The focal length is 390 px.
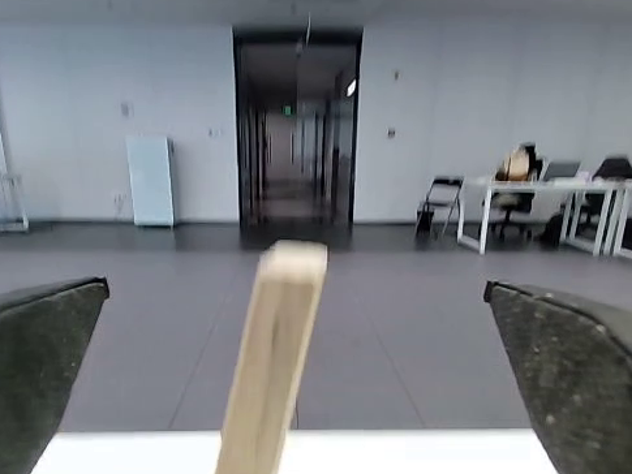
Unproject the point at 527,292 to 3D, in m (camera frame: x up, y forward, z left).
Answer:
(-0.011, 0.082, -0.043)

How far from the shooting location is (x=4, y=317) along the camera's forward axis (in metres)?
0.06

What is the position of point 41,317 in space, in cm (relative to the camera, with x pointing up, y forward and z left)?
(-1.5, 7.0, 5.1)

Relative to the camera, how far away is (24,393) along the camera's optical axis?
0.06 metres

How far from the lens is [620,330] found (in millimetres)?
62

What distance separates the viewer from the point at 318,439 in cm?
36.5

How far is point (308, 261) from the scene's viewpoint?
0.12m

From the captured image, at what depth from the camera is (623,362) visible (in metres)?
0.06

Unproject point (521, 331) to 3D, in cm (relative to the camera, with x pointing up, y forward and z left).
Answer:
(-2.0, 8.2, -4.2)

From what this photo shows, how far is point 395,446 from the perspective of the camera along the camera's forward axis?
36.0cm

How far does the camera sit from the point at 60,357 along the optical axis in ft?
0.25

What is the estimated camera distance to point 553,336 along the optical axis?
7.3cm
